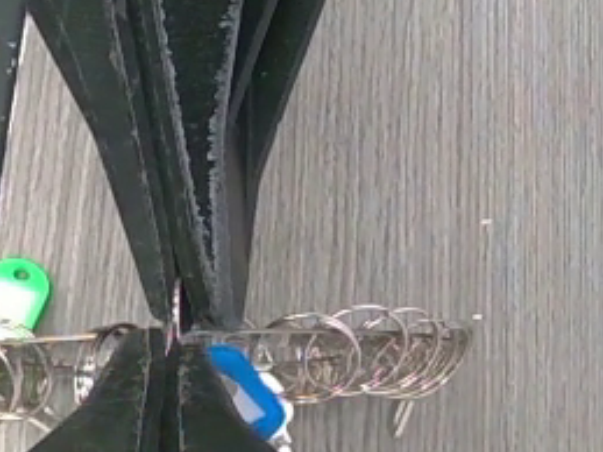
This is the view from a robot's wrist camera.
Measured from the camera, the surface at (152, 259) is 15.4 cm away.
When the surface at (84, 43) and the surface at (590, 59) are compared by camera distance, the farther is the surface at (590, 59).
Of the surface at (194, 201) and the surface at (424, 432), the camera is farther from the surface at (424, 432).
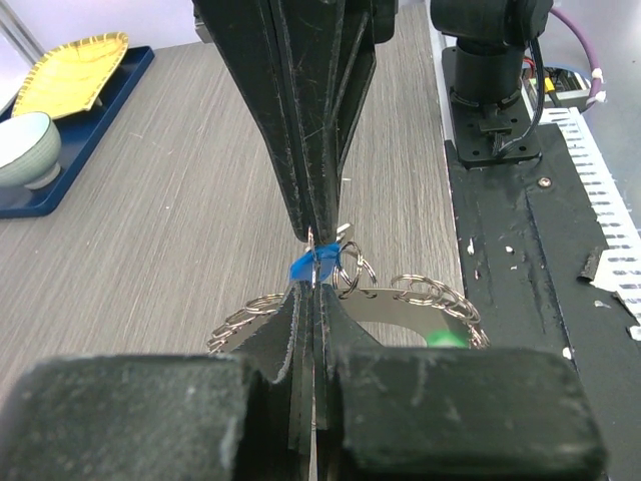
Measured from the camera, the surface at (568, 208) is 31.3 cm away.
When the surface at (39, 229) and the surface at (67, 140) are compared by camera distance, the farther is the surface at (67, 140).
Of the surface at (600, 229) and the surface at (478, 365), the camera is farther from the surface at (600, 229).
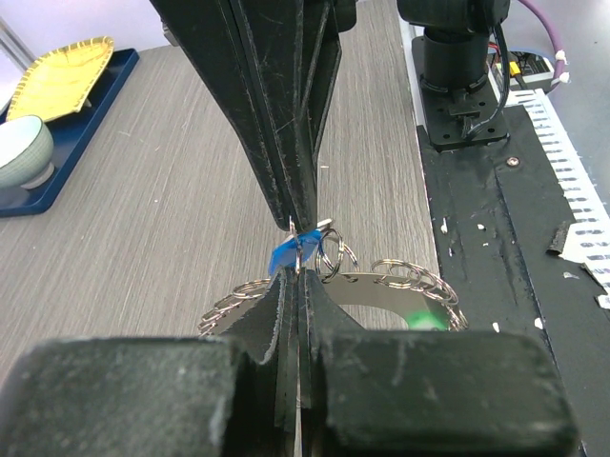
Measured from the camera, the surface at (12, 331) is 36.0 cm away.
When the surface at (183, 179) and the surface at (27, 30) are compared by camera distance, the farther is the surface at (27, 30).
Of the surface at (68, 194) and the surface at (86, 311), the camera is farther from the surface at (68, 194).
